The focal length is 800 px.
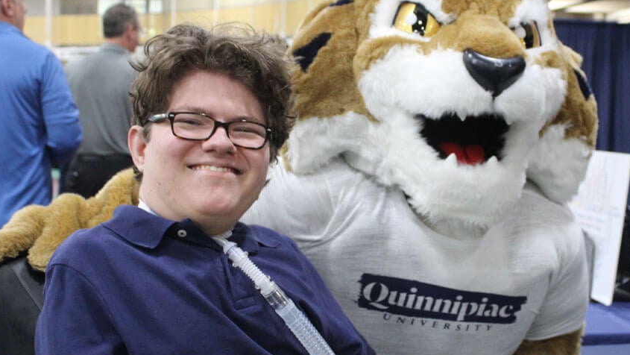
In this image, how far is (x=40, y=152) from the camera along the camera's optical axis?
268 cm

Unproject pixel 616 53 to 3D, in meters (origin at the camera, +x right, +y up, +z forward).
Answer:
(2.76, 1.14, 7.17)

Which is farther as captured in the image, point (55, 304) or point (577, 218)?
point (577, 218)

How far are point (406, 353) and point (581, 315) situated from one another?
0.38 meters

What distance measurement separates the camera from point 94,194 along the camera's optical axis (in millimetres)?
3662

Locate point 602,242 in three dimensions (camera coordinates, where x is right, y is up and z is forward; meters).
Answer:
(0.86, -0.19, 2.34)

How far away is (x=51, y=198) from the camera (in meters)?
2.77

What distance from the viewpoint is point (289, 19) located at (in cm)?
1054

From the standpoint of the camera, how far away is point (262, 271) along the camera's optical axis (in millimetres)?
1179

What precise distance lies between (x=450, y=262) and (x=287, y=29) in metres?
9.46

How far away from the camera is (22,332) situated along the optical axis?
119 centimetres

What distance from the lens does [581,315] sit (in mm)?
1554

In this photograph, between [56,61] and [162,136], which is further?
[56,61]

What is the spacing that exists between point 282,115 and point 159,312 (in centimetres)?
38

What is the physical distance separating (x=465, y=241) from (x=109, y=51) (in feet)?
8.92

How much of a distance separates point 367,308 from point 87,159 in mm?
2515

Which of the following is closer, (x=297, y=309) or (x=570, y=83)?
(x=297, y=309)

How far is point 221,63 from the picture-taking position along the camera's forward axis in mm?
1129

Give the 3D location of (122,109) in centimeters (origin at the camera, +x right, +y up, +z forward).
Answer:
(-87, 31, 364)

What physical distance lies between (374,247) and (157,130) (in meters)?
0.46

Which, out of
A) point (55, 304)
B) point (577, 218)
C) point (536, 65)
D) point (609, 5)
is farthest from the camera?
point (609, 5)

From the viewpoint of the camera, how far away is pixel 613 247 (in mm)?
2282

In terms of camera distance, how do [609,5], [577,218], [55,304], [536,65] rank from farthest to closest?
[609,5], [577,218], [536,65], [55,304]
